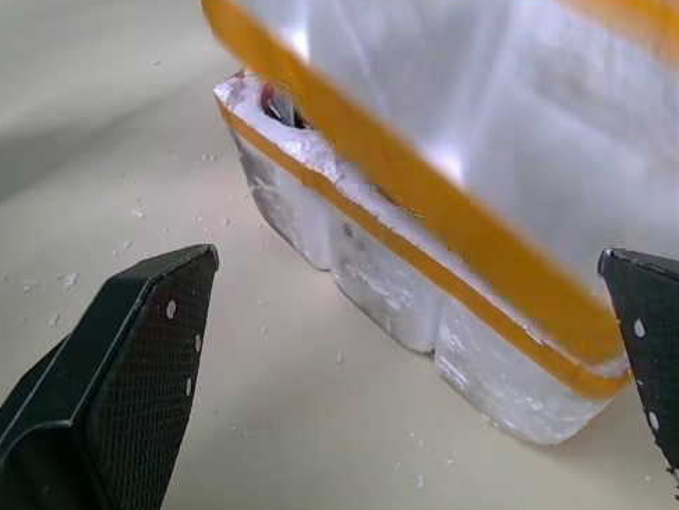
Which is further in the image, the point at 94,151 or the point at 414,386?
the point at 94,151

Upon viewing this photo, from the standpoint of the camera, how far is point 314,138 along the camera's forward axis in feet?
0.933

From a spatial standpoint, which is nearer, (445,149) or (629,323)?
(629,323)

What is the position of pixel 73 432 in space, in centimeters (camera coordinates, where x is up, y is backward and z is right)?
(-1.8, -5.7, -2.7)

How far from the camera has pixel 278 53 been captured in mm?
227

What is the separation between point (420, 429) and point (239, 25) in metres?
0.215

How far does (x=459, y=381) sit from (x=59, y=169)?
0.328 metres

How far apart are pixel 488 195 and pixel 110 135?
0.353 metres

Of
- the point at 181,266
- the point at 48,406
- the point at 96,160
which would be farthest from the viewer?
the point at 96,160

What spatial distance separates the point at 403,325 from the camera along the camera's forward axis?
0.973ft

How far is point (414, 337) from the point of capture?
0.979 ft

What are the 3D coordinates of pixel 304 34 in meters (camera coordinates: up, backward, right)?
(0.085, -0.207, -0.013)

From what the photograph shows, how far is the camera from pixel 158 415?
0.246 feet

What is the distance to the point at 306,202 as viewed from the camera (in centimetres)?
29.7

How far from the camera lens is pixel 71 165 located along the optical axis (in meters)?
0.414

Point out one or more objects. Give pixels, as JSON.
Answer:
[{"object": "cola bottles", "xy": [279, 106]}]

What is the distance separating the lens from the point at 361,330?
0.323 metres

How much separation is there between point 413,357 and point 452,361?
0.118 ft
